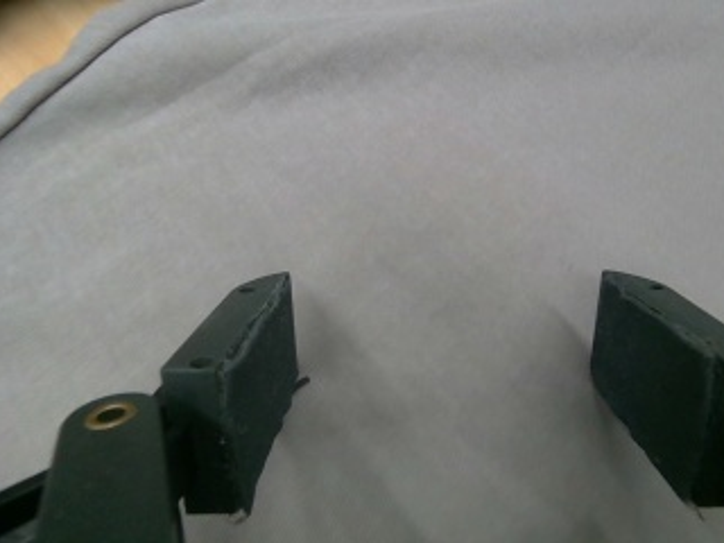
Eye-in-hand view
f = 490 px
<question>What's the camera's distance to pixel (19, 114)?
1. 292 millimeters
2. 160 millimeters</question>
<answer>2</answer>
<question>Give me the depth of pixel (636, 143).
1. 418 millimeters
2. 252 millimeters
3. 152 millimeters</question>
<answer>3</answer>
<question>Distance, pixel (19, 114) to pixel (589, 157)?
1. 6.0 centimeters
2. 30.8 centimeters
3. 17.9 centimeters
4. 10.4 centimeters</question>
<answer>3</answer>
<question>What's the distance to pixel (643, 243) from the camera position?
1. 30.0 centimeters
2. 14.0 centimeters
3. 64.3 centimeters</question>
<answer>2</answer>
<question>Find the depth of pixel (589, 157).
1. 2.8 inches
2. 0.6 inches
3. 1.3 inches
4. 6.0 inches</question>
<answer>4</answer>
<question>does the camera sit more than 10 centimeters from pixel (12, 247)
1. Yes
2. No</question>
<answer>1</answer>
